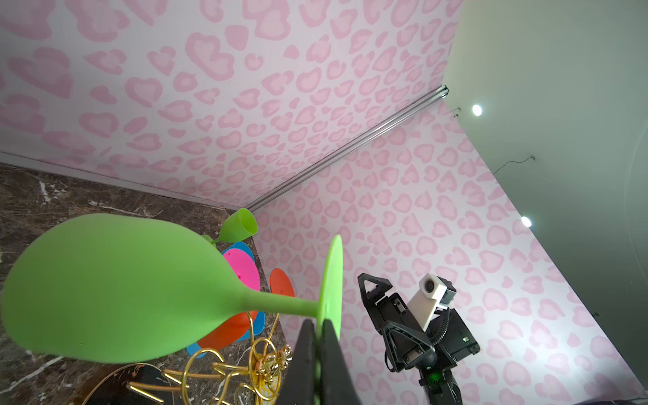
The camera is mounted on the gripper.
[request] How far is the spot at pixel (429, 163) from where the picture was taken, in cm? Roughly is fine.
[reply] The distance from the camera to the spot at pixel (429, 163) is 87 cm.
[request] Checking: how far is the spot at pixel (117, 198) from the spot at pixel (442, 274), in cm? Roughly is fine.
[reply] Going straight from the spot at pixel (117, 198) to the spot at pixel (442, 274) covers 100 cm.
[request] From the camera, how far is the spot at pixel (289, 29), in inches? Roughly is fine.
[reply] The z-distance from the camera to the spot at pixel (289, 29) is 18 in.
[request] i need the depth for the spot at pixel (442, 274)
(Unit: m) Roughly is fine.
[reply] The spot at pixel (442, 274) sits 0.82 m from the camera.
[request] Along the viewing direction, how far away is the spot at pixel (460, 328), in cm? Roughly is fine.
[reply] The spot at pixel (460, 328) lies at roughly 41 cm from the camera.
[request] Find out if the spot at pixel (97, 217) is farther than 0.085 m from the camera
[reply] Yes
